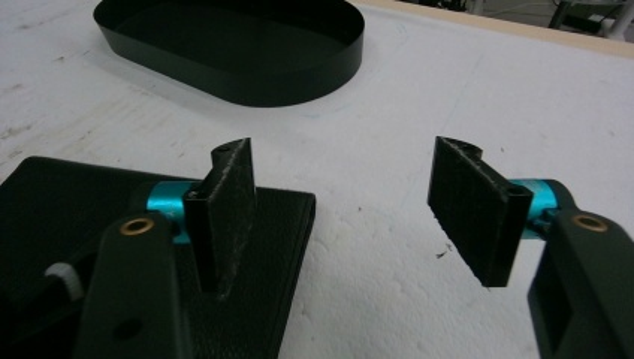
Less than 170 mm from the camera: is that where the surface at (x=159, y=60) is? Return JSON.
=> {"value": false}
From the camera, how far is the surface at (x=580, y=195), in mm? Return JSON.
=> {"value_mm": 184}
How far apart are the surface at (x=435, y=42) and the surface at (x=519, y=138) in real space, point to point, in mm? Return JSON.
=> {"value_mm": 138}
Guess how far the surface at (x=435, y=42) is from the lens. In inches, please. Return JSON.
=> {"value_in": 12.1}
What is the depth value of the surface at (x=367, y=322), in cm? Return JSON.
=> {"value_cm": 14.7}
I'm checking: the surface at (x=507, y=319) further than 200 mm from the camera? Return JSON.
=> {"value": false}
